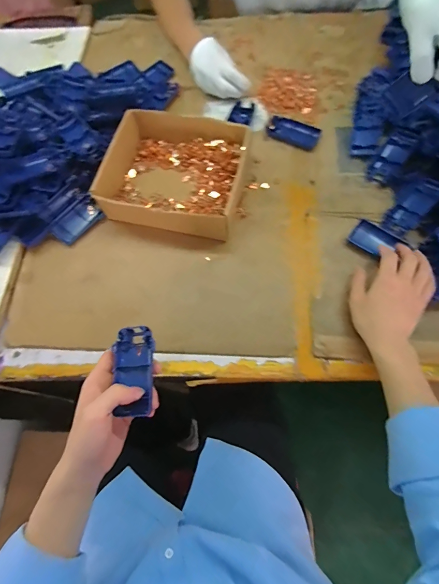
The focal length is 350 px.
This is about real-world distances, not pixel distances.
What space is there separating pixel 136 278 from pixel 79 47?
0.586 meters

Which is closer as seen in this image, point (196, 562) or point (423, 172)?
point (196, 562)

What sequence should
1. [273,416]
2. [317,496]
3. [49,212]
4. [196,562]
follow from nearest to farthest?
[196,562], [49,212], [317,496], [273,416]

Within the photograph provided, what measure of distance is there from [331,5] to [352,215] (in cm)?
54.0

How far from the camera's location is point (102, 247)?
0.566m

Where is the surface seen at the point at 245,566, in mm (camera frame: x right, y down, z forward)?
(31, 334, 423)

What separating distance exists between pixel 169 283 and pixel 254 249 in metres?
0.146

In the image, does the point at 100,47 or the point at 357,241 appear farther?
the point at 100,47

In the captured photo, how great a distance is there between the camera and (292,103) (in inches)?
25.01

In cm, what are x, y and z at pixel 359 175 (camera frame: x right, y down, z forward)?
(23.1, -19.3, 57.4)

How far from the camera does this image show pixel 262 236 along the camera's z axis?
1.806ft

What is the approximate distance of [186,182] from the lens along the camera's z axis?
0.597 meters

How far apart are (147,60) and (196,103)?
0.192 meters

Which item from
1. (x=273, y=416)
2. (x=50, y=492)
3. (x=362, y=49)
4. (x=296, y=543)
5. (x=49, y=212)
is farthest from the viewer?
(x=273, y=416)

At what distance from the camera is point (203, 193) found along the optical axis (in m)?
0.579

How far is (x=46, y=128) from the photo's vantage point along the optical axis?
595mm

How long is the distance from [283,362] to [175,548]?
0.902 feet

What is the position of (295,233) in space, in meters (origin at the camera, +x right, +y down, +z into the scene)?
(0.119, -0.092, 0.546)

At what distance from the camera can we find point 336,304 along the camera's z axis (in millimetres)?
497

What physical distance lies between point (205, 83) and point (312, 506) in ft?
3.731

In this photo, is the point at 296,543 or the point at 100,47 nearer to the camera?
the point at 296,543

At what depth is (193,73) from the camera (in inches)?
25.97

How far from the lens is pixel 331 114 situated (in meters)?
0.618
